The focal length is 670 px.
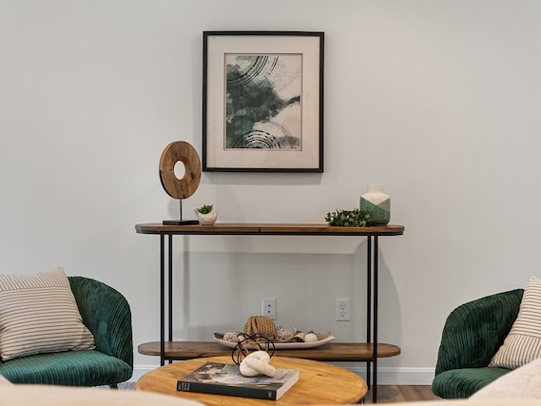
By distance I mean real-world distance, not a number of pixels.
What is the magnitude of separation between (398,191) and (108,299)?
5.47 feet

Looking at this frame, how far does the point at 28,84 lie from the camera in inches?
145

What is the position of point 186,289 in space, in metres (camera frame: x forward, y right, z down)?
(3.70, -0.46, 0.48)

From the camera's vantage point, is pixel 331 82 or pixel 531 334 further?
pixel 331 82

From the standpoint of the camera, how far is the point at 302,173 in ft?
12.1

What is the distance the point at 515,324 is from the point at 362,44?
1.76 metres

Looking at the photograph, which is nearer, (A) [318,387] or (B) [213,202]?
(A) [318,387]

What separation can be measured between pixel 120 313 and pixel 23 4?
190cm

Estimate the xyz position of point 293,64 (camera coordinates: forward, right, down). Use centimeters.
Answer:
(368, 12, -76)

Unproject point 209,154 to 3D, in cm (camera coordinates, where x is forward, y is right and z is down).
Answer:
(368, -33, -26)

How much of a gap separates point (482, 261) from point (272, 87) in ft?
4.88

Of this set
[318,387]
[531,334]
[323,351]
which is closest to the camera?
[318,387]

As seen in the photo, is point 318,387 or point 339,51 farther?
point 339,51

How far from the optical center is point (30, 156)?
369cm

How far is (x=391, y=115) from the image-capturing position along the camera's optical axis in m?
3.69

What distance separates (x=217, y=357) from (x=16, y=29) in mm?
2245

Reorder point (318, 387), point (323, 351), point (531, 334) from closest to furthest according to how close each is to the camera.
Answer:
point (318, 387), point (531, 334), point (323, 351)

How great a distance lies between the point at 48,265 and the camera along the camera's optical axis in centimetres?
369

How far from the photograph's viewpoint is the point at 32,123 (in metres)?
3.70

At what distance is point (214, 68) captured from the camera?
368cm

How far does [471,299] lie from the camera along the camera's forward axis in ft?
12.1

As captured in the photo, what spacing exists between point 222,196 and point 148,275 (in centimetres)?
59

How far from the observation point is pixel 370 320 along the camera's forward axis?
3637 mm
